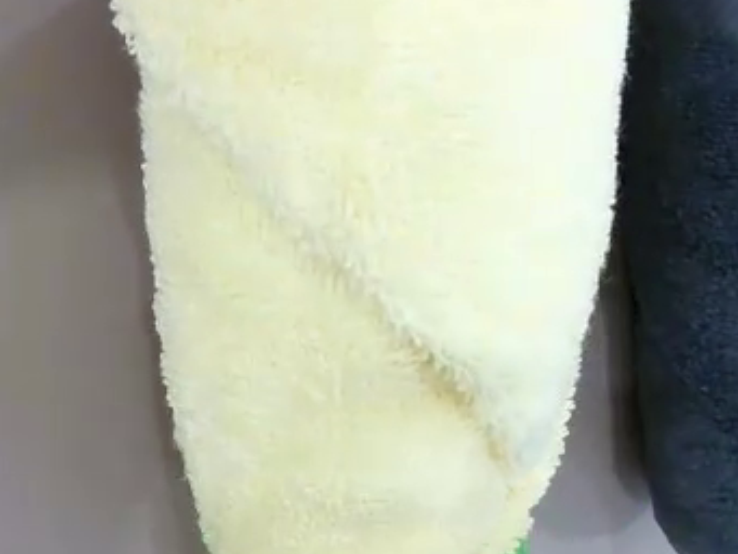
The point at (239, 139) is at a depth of 3.3in.
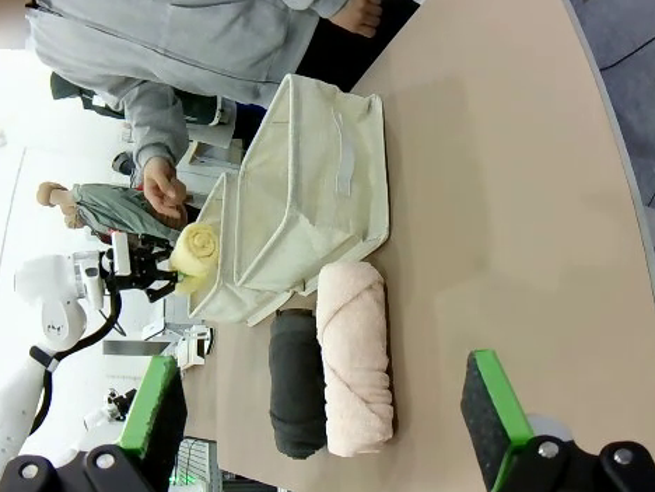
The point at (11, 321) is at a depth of 165.1in.
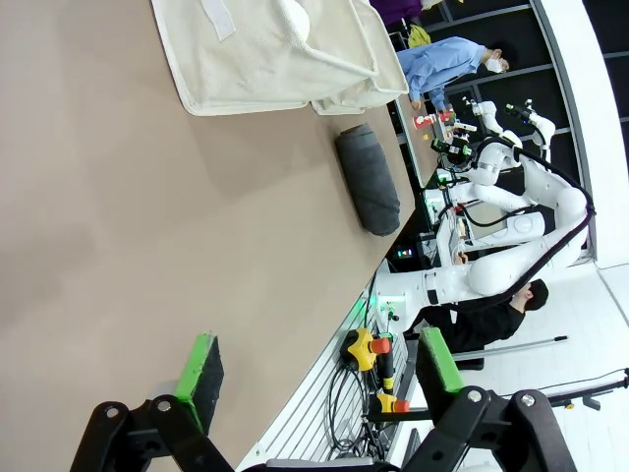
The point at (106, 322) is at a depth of 8.7in.
